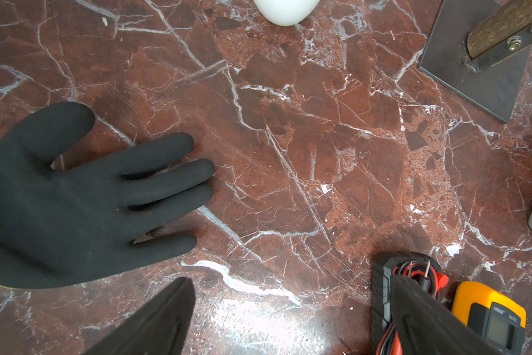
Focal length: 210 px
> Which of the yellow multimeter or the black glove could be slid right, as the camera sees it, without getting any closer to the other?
the yellow multimeter
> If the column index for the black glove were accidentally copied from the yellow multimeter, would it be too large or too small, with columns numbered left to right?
too large
